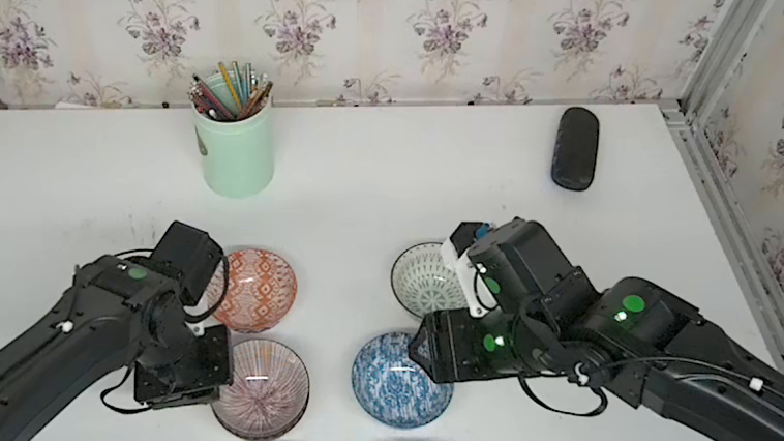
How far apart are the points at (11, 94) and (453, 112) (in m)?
0.733
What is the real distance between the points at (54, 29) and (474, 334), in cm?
80.9
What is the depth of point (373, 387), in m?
0.907
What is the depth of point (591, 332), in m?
0.541
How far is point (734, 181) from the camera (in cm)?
118.5
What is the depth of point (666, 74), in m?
1.236
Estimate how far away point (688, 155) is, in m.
1.194
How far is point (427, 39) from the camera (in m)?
1.189
